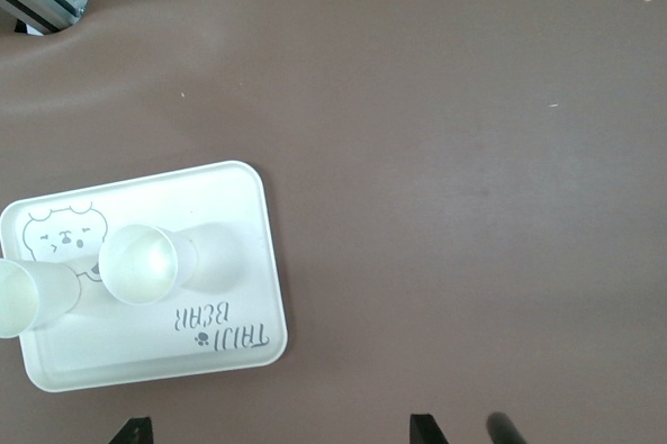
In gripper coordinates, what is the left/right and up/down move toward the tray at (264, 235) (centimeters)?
left 3.4, up 5.4
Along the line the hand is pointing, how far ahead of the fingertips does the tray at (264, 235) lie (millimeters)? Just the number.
312
